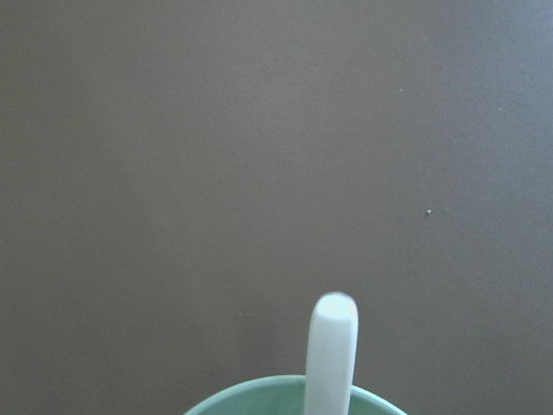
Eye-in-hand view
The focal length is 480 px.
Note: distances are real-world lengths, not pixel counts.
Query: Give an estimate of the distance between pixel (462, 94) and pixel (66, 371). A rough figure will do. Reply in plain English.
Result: Looks like 26cm.
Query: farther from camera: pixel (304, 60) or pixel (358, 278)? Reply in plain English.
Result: Pixel (304, 60) is further away.
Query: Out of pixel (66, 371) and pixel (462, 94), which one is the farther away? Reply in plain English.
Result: Pixel (462, 94) is more distant.
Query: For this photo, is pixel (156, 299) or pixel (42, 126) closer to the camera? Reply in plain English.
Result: The nearer one is pixel (156, 299).
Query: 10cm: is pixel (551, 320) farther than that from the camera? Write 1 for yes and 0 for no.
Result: 1
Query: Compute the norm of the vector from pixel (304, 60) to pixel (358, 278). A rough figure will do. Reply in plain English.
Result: ~14cm
